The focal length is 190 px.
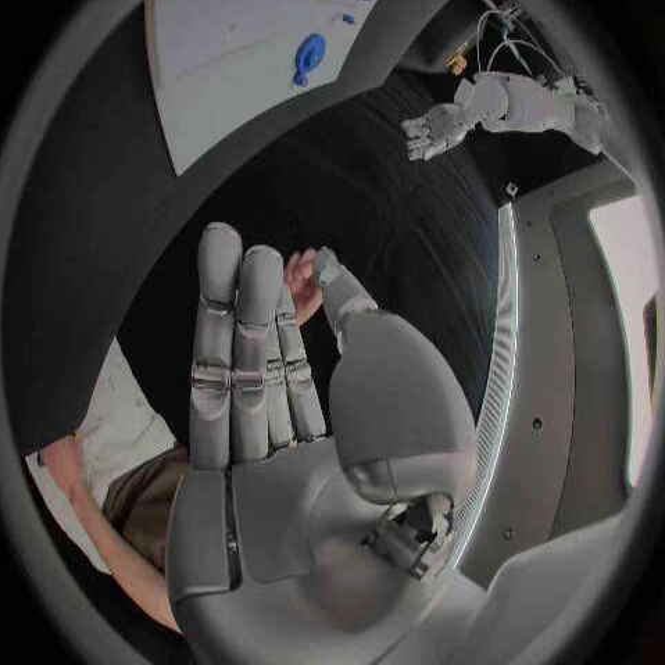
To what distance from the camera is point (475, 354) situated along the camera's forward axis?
1312mm

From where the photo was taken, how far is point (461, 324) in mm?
1210

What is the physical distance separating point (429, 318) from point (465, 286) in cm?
60.6

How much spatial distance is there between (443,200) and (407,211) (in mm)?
611

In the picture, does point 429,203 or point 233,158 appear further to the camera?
point 429,203

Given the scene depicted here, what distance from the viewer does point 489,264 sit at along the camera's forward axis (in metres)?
1.62

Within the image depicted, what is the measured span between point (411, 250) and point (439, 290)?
1.006 ft

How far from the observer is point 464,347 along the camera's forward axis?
3.998 feet

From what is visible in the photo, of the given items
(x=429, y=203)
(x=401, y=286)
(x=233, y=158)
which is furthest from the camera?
(x=429, y=203)

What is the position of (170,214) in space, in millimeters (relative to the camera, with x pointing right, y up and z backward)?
(-238, 140, -189)

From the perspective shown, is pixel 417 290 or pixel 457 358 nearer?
pixel 417 290

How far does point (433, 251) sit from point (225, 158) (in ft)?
4.05

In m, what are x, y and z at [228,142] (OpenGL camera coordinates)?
(-0.157, 0.234, -0.200)

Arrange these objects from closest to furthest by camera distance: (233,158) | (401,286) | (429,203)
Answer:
(233,158) → (401,286) → (429,203)

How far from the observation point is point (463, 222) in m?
1.38

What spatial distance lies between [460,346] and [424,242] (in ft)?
2.15

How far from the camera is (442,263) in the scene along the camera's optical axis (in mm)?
1137

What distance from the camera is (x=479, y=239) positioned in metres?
1.55

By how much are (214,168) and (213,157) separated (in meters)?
0.02

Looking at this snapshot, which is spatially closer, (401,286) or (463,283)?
(401,286)

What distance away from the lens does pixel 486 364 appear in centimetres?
142.1

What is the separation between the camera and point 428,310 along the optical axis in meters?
1.03

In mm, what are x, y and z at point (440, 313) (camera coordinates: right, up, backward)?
(698, 99, -1088)
